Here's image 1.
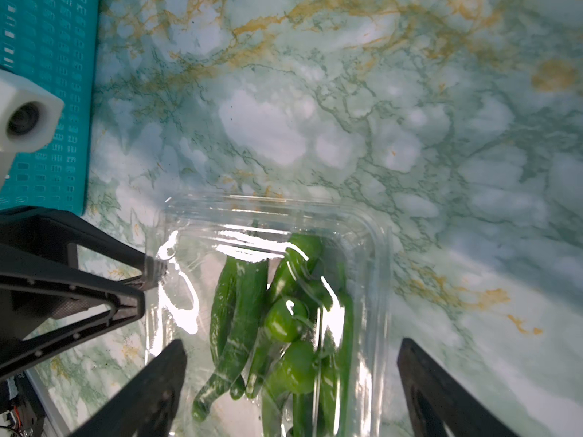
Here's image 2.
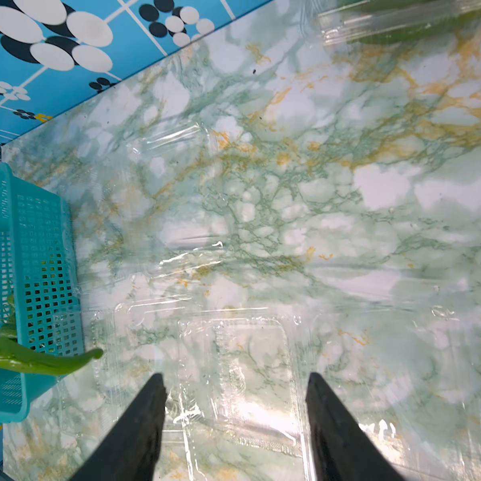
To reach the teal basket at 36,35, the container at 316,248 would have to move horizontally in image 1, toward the left.
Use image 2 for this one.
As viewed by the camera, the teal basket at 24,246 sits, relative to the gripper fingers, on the left.
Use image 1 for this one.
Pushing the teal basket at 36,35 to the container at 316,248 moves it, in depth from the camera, closer
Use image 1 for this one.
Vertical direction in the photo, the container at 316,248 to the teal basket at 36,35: up.
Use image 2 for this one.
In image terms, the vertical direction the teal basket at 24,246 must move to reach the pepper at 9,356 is down.
